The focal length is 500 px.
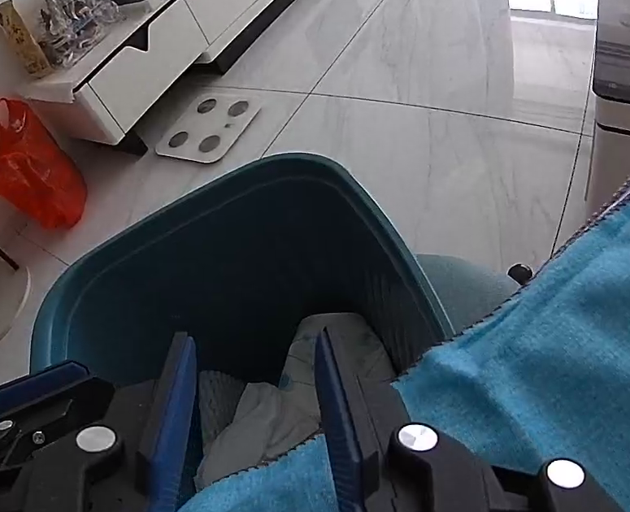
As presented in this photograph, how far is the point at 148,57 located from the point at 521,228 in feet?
3.896

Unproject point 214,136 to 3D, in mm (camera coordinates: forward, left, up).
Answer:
(1454, 301, 358)

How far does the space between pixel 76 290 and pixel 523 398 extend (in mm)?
242

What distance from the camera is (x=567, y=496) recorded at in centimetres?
7.0

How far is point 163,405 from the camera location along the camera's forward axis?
92 mm

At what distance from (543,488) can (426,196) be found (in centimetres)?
104.9

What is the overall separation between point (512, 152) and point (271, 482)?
1.110 metres

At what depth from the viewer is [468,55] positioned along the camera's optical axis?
1.342m

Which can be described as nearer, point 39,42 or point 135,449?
point 135,449

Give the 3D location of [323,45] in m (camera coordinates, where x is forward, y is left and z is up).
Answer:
(1.592, -0.040, 0.709)

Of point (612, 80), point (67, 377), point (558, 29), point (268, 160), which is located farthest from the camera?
point (558, 29)

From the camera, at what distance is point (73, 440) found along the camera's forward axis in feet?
0.250

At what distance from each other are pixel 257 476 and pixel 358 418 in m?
0.058

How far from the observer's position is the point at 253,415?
0.317m

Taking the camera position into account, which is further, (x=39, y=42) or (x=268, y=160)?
(x=39, y=42)

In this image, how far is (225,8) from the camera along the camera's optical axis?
62.65 inches

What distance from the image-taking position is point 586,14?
4.302ft

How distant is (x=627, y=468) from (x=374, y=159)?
44.95 inches

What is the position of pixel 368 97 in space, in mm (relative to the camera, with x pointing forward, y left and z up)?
(1350, -157, 440)

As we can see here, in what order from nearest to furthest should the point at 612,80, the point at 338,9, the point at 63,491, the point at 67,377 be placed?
1. the point at 63,491
2. the point at 67,377
3. the point at 612,80
4. the point at 338,9

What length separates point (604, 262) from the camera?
12.7 centimetres

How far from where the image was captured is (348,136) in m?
1.277

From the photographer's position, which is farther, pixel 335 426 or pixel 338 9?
pixel 338 9
